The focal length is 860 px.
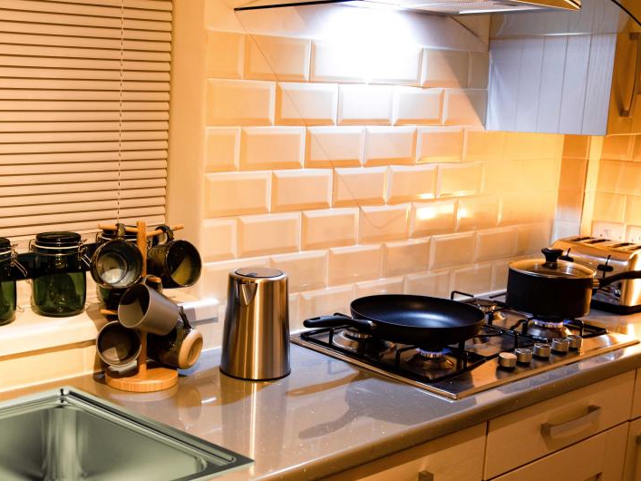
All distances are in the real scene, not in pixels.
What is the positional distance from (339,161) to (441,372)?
671mm

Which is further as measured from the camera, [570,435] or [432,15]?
[432,15]

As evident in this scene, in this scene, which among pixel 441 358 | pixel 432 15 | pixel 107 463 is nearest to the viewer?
pixel 107 463

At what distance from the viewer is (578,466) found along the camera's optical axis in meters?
2.15

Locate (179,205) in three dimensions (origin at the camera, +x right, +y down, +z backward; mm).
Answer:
(-333, -83, -2034)

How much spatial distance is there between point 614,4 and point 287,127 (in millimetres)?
990

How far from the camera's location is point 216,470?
1.46 m

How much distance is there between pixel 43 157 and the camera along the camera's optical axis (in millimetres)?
1827

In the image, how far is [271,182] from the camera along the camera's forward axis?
86.9 inches

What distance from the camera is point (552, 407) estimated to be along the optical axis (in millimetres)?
2053

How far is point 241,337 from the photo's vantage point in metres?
1.93

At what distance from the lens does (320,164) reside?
2.32 metres

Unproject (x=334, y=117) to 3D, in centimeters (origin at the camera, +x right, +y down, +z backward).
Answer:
(4, -33, -232)

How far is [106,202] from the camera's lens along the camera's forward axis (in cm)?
193

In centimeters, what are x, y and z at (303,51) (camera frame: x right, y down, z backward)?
(-4, -48, -220)

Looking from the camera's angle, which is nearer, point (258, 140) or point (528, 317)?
point (258, 140)

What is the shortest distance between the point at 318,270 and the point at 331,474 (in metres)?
0.88

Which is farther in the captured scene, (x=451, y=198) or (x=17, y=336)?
(x=451, y=198)

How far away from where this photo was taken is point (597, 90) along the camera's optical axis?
2.46 meters

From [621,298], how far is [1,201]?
188 centimetres

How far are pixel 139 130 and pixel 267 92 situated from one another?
0.36m

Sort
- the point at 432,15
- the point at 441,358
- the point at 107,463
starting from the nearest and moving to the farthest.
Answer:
the point at 107,463 → the point at 441,358 → the point at 432,15

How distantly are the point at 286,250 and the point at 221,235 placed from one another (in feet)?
0.75
